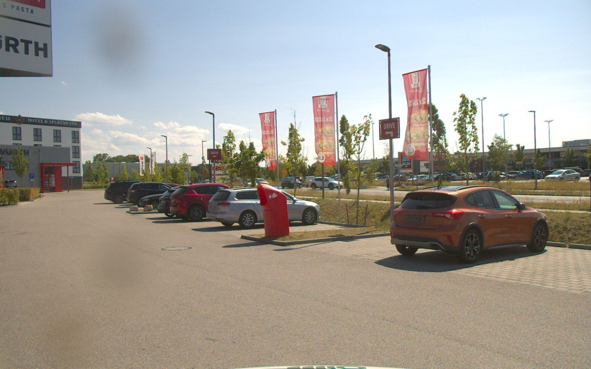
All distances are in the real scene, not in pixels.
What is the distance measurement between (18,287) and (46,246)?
6.34 m

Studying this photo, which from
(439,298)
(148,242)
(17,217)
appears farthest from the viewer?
(17,217)

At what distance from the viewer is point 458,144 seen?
64.1 feet

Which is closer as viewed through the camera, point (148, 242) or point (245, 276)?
point (245, 276)

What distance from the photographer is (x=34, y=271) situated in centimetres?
949

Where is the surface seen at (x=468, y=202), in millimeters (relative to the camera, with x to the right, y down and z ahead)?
(3449, 416, 10186)

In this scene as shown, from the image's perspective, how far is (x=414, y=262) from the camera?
10.1 metres

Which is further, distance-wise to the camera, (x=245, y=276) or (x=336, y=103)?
(x=336, y=103)

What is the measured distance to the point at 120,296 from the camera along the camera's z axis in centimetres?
722

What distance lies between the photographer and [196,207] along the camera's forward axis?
73.3 feet

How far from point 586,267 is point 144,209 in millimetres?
24867

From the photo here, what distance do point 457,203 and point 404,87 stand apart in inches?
568

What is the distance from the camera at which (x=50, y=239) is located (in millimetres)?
15707

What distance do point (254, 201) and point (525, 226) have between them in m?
10.00

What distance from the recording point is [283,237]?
13931 millimetres

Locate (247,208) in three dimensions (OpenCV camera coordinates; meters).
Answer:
(-1.95, 0.93, 18.34)

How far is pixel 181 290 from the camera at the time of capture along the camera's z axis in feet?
24.8

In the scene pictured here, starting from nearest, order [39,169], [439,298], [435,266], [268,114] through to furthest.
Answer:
[439,298], [435,266], [268,114], [39,169]

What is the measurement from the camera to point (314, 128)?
2931 centimetres

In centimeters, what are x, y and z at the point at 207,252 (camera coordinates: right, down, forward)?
(-222, 163, 1192)

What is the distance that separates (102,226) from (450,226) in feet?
50.5

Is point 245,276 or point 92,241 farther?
point 92,241

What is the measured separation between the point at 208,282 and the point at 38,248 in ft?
24.2
